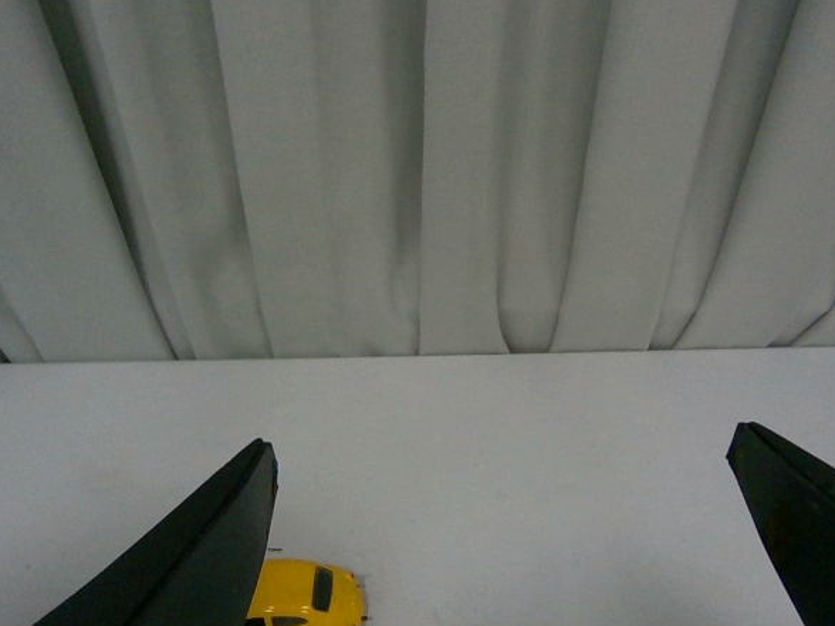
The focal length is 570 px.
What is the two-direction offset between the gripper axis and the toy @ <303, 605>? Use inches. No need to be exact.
Move the gripper 3 in to the left and 9 in down.
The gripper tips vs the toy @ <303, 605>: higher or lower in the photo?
The gripper tips are higher in the photo.
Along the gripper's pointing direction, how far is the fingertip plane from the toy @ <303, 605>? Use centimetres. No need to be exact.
Approximately 11 cm.
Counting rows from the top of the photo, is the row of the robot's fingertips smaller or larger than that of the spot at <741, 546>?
The row number is smaller for the robot's fingertips.
